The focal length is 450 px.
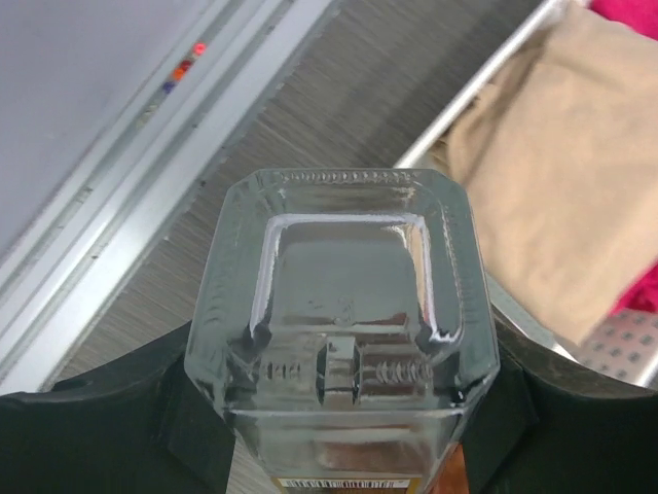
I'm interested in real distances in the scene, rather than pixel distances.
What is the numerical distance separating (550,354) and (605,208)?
8.10 inches

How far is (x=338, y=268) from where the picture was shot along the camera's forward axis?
0.293 feet

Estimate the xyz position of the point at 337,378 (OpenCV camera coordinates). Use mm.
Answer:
(2, 23, 77)

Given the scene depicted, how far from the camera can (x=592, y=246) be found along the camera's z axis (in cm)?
25.8

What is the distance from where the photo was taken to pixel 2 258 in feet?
1.02

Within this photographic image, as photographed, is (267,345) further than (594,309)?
No

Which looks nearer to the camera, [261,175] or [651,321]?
[261,175]

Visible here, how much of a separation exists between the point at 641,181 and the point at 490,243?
9.2 centimetres

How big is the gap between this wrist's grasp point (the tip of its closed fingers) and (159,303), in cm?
20.3

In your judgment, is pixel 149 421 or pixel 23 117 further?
pixel 23 117

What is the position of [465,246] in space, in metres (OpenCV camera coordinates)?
(0.028, 0.000, 0.091)

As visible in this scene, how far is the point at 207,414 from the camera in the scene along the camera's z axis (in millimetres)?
98

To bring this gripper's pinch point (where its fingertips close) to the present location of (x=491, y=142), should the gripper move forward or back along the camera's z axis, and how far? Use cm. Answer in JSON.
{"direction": "forward", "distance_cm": 11.6}

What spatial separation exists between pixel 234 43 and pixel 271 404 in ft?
1.02

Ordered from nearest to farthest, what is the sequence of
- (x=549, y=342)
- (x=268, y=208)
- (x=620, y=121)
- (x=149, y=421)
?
(x=149, y=421)
(x=268, y=208)
(x=620, y=121)
(x=549, y=342)

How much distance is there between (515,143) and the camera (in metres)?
0.26

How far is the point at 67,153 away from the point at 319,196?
27.6cm

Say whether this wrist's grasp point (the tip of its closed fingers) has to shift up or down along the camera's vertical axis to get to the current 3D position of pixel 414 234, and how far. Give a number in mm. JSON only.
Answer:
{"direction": "up", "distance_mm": 21}

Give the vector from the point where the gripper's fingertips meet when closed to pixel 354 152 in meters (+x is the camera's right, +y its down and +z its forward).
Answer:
(0.013, -0.088, 0.180)

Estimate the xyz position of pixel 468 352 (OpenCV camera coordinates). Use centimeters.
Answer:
(2.5, 1.9, 7.8)

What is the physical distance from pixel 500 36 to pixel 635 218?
187 mm

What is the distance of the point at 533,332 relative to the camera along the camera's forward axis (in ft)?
0.86

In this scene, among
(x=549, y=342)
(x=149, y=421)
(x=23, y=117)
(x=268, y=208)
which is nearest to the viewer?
(x=149, y=421)

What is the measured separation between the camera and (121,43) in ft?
1.02

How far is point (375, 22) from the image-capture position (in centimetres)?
33.9

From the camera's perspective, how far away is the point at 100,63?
307 mm
